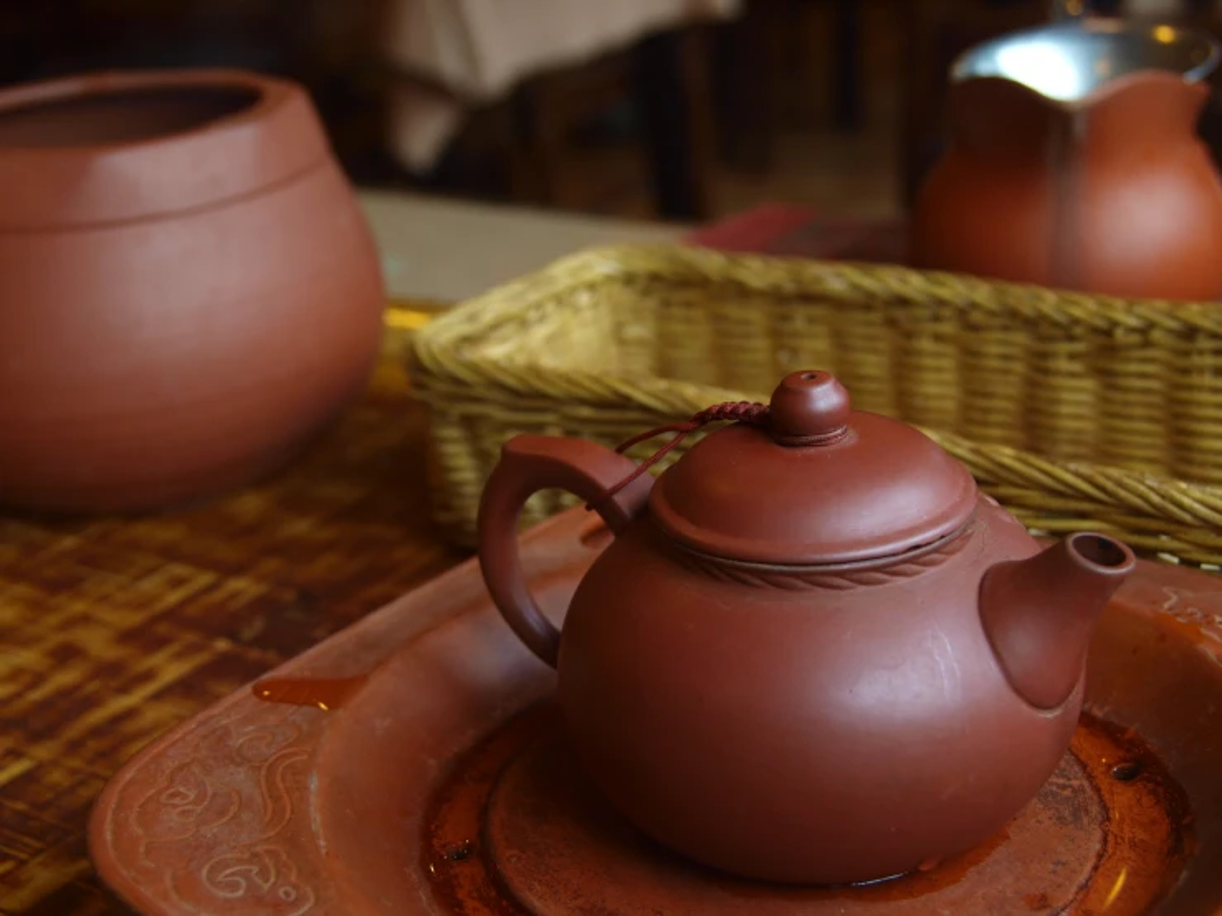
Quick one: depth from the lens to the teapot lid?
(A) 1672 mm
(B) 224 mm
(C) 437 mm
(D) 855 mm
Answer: C
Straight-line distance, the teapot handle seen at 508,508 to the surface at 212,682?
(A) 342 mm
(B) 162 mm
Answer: B
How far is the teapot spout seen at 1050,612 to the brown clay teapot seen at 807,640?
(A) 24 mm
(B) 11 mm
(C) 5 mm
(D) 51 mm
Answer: D
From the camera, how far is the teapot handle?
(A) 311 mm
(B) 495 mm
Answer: B
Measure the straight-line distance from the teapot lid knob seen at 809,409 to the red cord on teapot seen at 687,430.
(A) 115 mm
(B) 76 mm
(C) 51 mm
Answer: C
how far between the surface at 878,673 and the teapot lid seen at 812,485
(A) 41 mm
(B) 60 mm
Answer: A
